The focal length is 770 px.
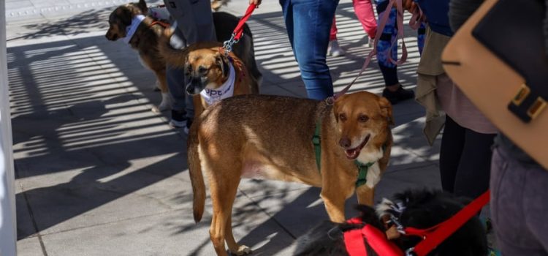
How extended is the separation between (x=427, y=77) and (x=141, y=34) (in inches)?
186

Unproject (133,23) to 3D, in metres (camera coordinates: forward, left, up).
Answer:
(8.08, 1.47, 1.09)

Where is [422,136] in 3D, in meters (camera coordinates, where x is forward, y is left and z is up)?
(6.61, -1.27, -0.07)

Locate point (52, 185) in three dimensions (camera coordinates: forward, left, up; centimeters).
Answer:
(598, 172, -44)

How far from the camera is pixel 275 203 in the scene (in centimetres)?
536

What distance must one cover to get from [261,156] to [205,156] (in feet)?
1.04

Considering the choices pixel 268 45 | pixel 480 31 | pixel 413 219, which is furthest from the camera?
pixel 268 45

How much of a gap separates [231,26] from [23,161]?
2271 mm

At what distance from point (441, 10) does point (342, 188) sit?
1060 millimetres

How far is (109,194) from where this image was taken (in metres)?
5.74

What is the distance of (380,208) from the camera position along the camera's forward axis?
253cm

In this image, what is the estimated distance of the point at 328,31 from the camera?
16.6 ft

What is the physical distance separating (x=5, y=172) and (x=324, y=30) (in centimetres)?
218

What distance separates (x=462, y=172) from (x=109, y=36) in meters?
5.57

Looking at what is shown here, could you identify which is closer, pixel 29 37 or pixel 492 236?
pixel 492 236

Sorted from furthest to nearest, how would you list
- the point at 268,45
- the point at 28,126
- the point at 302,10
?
the point at 268,45, the point at 28,126, the point at 302,10

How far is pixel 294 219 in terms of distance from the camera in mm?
5051

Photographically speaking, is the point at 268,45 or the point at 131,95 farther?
the point at 268,45

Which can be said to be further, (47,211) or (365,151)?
(47,211)

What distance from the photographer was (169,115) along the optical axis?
26.0 feet

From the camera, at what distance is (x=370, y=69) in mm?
9172

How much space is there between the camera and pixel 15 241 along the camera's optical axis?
13.3ft

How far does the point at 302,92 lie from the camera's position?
841cm
